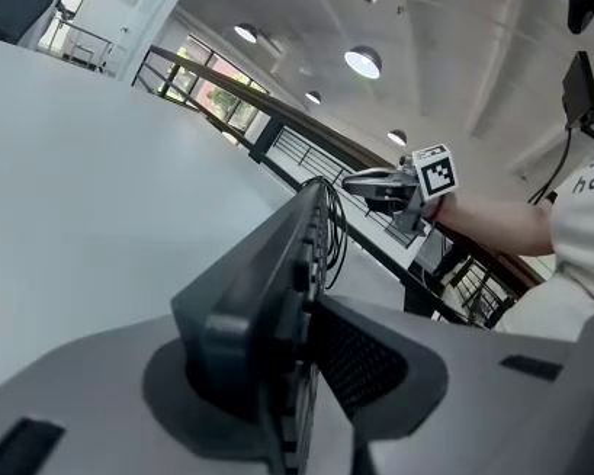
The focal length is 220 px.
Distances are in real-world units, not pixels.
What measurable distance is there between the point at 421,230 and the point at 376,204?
0.362 ft

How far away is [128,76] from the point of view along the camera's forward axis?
1.492 metres

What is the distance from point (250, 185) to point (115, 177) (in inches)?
11.60

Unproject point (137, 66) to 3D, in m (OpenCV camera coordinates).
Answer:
(-1.626, -1.643, 1.473)

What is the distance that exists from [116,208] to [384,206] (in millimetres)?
386

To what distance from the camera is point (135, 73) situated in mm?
1531

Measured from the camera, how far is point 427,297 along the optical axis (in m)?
0.604

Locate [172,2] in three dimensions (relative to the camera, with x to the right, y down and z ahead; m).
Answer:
(-1.217, -2.182, 1.175)

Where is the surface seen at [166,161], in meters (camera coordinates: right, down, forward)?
(-0.227, -0.123, 0.330)

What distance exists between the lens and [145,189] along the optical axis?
0.244 m

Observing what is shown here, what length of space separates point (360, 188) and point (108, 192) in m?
0.354

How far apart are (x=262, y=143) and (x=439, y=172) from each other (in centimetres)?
71.2

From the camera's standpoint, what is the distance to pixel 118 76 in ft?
4.744

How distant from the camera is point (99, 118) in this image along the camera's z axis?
28.1cm

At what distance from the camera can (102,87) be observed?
38.9cm

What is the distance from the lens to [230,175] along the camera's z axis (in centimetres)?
45.8

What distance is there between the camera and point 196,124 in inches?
25.78
